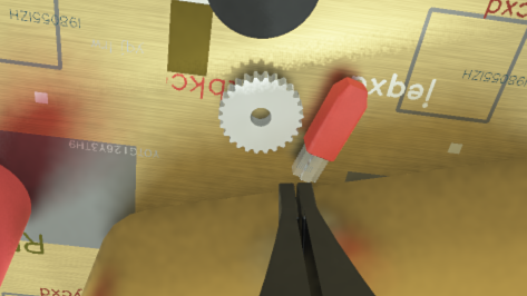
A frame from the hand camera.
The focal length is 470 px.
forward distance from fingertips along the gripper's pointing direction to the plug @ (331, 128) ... 54 millimeters
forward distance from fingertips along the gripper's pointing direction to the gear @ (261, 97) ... 61 millimeters
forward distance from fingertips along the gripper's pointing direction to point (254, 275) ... 14 millimeters
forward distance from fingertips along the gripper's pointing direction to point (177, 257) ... 30 millimeters
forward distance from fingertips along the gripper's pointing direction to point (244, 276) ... 14 millimeters
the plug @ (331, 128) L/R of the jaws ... Right
